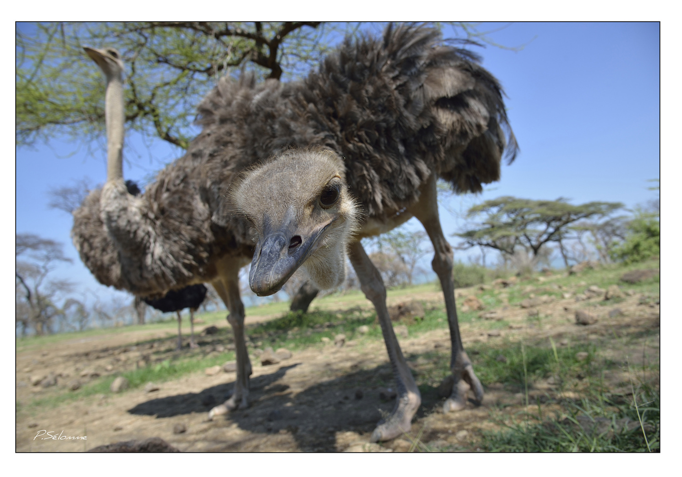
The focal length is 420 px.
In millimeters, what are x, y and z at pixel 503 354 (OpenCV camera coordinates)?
(1138, 812, 2918)

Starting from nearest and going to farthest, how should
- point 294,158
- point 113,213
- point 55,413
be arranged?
point 294,158, point 113,213, point 55,413

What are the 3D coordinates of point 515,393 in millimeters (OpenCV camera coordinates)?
(964, 852, 2299)

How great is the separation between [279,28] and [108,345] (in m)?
6.02

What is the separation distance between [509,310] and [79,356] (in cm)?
609

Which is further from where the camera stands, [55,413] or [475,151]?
[55,413]

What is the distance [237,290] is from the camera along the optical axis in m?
3.02

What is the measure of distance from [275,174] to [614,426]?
1.54 m

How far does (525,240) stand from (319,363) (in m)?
15.9

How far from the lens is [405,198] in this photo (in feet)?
6.38

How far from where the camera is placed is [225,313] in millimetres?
12130

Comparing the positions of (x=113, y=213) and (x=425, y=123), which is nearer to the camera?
(x=425, y=123)

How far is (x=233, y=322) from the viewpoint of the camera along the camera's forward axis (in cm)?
308

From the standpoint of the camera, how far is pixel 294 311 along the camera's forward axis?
733 centimetres

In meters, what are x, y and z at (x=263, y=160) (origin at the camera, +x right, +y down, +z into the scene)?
(-0.30, -0.30, 1.58)

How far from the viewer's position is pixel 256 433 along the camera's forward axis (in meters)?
2.38

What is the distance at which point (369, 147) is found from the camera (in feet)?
5.65

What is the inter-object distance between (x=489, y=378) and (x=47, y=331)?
675cm

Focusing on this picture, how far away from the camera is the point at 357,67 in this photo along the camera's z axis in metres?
1.87

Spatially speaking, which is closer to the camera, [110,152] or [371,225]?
[371,225]

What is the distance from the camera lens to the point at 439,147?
1.97m

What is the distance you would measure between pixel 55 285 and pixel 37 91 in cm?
221

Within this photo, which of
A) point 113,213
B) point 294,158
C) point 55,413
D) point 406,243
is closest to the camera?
point 294,158
